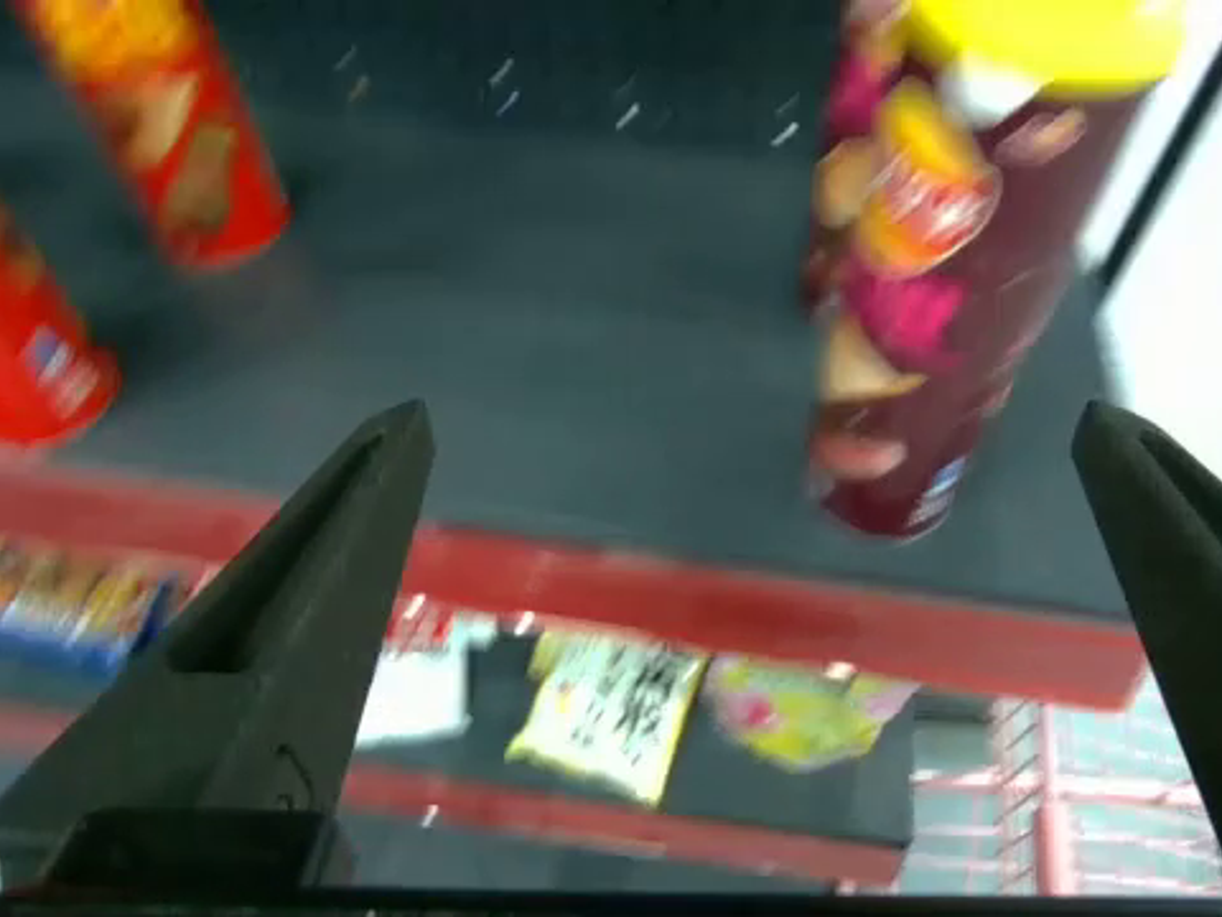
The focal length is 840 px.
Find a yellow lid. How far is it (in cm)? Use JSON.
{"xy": [1080, 42], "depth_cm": 17.8}
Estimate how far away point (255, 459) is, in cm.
36.2
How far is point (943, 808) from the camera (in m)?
1.131
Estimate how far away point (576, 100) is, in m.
0.514
